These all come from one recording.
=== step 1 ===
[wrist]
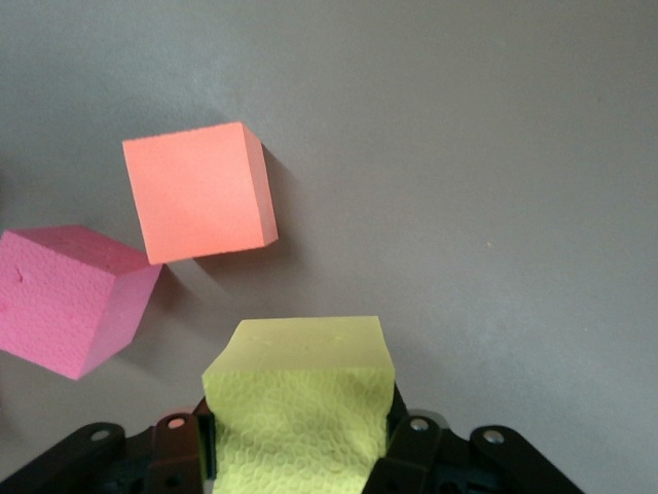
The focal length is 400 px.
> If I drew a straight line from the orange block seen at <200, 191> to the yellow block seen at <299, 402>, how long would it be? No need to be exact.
about 12 cm
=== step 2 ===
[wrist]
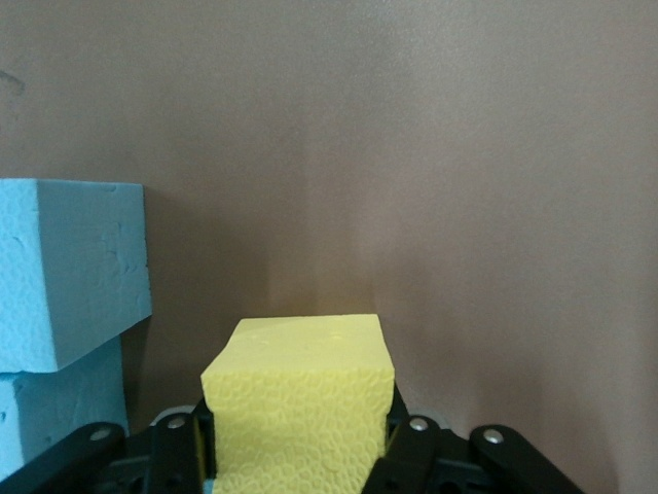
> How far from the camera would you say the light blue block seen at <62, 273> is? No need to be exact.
about 13 cm
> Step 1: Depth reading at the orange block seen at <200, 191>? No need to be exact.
about 20 cm
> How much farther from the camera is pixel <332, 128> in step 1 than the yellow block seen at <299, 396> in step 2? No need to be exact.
13 cm
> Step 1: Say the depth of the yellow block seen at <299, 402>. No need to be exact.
about 12 cm
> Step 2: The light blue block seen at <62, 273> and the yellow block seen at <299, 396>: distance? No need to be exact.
about 8 cm
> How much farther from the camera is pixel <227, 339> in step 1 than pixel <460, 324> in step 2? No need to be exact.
9 cm
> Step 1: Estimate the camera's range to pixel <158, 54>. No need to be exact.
about 25 cm
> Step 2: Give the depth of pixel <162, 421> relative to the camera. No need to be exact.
about 12 cm
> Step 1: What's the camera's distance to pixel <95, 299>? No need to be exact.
about 20 cm
